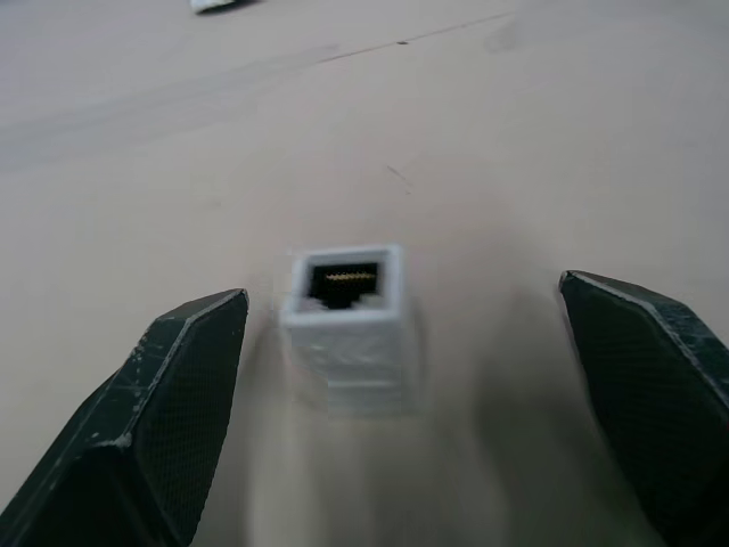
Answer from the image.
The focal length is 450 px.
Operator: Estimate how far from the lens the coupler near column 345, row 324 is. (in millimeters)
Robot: The coupler near column 345, row 324 sits about 89 millimeters away.
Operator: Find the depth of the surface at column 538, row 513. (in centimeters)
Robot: The camera is 7.8 centimeters from the surface at column 538, row 513.
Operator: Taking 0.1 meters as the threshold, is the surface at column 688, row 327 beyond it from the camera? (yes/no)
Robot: no
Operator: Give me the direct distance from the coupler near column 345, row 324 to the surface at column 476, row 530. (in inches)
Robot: Around 1.7 inches.
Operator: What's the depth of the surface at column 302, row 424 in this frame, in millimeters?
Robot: 95 millimeters, roughly.
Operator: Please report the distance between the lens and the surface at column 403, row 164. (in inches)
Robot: Close to 6.1 inches.
